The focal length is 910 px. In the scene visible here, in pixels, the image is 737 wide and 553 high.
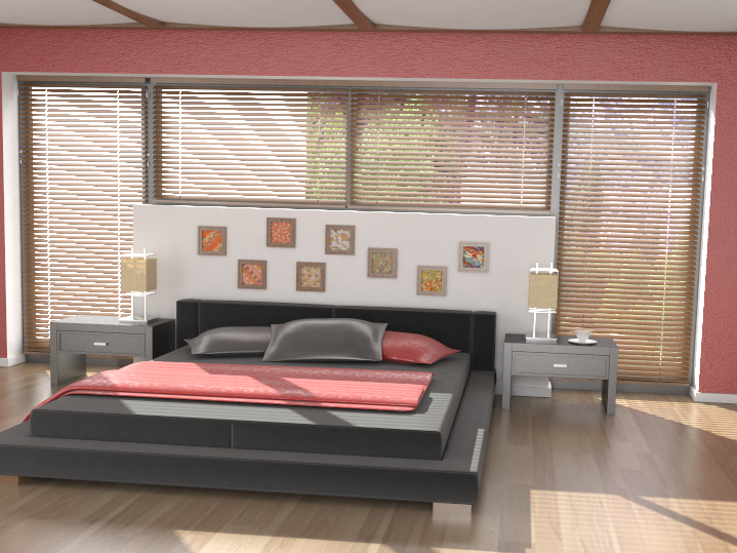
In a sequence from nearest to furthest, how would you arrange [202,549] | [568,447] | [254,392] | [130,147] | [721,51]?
[202,549], [254,392], [568,447], [721,51], [130,147]

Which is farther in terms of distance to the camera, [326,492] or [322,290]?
[322,290]

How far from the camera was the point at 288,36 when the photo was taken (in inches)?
246

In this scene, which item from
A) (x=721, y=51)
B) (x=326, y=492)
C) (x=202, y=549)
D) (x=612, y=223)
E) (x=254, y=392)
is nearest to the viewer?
(x=202, y=549)

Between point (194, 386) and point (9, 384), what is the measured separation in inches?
90.8

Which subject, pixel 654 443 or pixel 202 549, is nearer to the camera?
pixel 202 549

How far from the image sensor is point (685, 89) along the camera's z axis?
597cm

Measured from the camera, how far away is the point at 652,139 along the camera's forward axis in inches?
238

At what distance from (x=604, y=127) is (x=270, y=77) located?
2316 mm

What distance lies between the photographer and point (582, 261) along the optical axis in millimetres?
6189

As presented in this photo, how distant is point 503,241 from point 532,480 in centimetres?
218

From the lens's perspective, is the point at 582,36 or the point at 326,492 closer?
the point at 326,492

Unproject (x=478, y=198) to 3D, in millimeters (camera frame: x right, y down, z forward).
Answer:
(769, -545, 6344)

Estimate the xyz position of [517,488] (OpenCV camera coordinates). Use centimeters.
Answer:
(67, 96, 406)

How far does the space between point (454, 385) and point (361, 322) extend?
949 millimetres

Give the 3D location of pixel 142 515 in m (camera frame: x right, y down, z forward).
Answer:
(-0.90, 0.96, 3.68)

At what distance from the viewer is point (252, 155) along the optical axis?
652 cm

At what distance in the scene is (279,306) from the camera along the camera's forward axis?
6.10 meters

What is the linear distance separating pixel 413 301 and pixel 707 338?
1979mm

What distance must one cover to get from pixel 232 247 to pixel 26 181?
5.67ft

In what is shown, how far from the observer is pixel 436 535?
137 inches

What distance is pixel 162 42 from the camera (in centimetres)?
639

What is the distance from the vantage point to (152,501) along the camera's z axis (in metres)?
3.85
